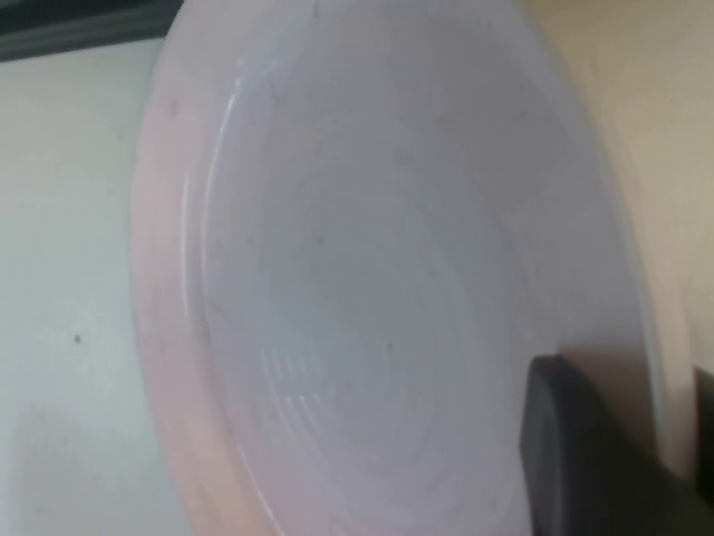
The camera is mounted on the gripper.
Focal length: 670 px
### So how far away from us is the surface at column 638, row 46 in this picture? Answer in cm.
15.8 centimetres from the camera.

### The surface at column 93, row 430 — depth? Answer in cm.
28.0 centimetres.

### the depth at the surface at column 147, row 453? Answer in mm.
Roughly 264 millimetres from the viewpoint.

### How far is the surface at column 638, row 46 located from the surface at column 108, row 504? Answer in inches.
10.0 inches

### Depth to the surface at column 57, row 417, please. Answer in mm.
Roughly 291 millimetres.

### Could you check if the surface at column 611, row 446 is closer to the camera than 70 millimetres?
no

